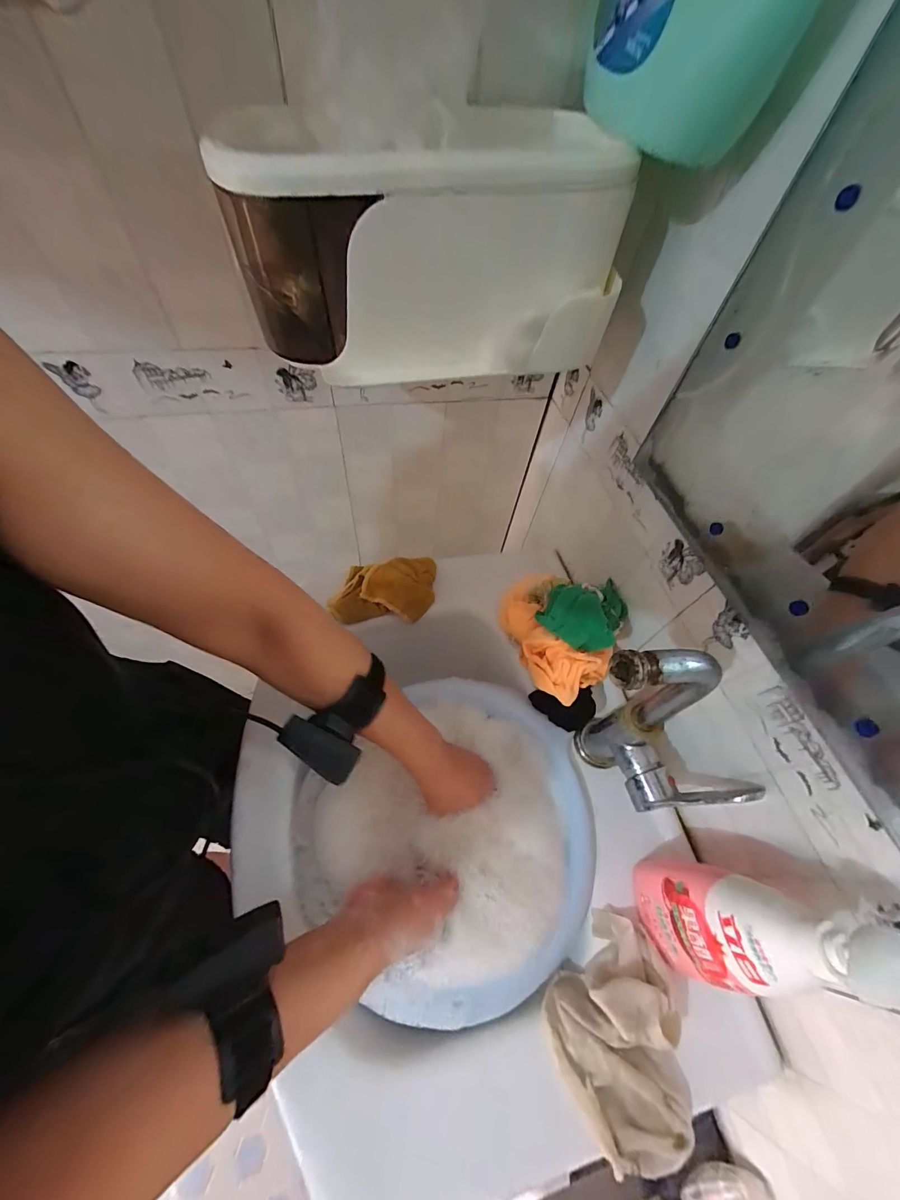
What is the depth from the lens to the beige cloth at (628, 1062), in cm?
33.4
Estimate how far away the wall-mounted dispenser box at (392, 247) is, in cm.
31.5
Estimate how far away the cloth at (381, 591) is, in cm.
55.4
